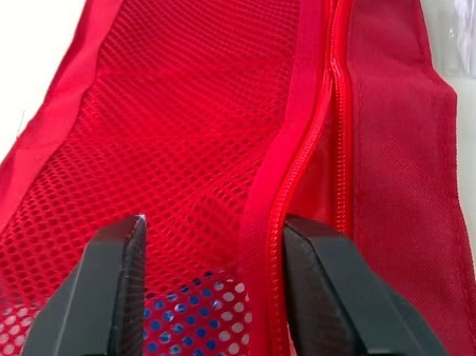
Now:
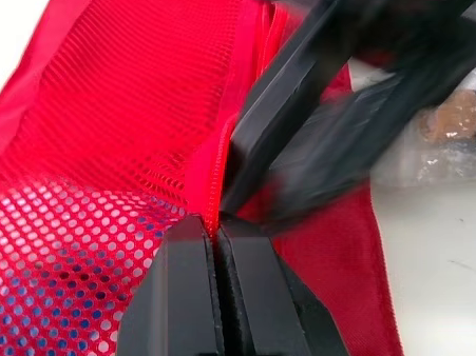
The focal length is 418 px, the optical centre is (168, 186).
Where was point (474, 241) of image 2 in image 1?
out of view
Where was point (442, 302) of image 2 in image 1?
out of view
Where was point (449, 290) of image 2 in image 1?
out of view
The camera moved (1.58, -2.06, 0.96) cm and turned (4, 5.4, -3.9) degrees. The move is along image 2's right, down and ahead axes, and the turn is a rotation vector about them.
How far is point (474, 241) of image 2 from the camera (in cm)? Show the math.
In image 1: out of view, so can't triangulate
Estimated depth ≈ 14.6 cm
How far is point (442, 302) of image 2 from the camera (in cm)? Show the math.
In image 1: out of view, so can't triangulate
Estimated depth ≈ 13.5 cm
